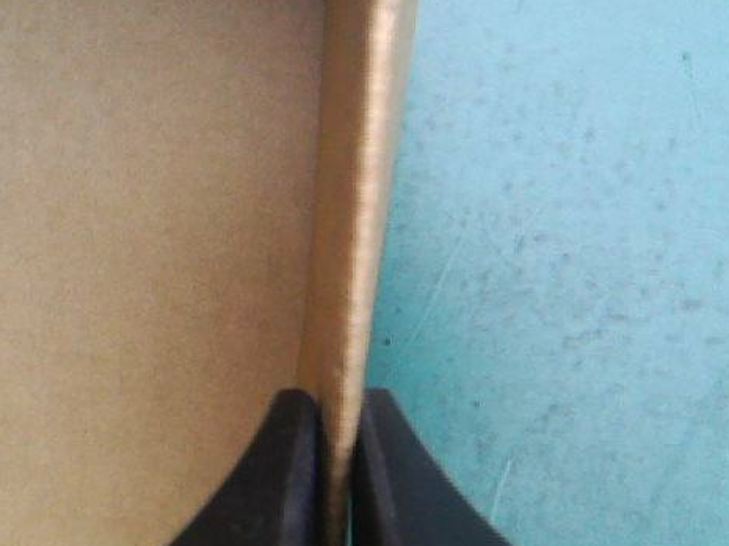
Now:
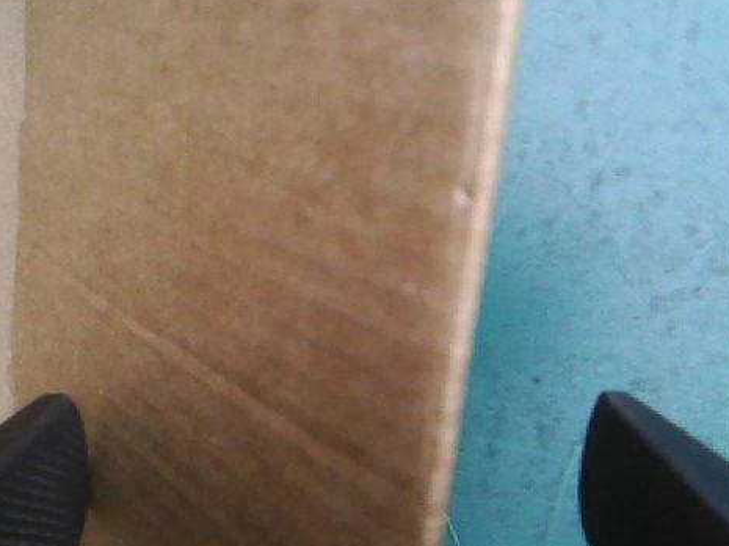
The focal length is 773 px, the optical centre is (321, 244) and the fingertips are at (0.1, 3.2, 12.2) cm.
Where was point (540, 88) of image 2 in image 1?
[478, 173]
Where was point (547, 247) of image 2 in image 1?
[483, 295]
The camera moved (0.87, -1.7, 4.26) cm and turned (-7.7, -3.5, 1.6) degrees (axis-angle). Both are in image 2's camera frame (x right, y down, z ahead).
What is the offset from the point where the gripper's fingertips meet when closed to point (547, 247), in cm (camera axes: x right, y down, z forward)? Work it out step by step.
In image 1: (483, 295)
Lens distortion: small
With the camera's turn undone = (483, 295) rotated by (7.7, 3.5, -1.6) degrees = (533, 186)
Shift in y = 186 - 247 = -61 px
Pixels from centre = 186 - 244 = -58 px
Depth = (focal length * move down - pixels from centre * move ahead) / shift = (773 * (-1.7) - (-58) * 4.26) / (-61) = (-1314.1 - (-247.08)) / (-61) = -1067.02 / (-61) = 17.5 cm
Right of the camera = (x - centre x) * depth / focal length = (547 - 321) * 17.5 / 773 = 5.1 cm
Down from the camera = (y - centre y) * depth / focal length = (247 - 244) * 17.5 / 773 = 0.1 cm
Offset = (right, down, depth) - fingertips = (5.1, 0.1, 17.5) - (0.1, 3.2, 12.2) = (5.0, -3.1, 5.3) cm
Between the fingers? no
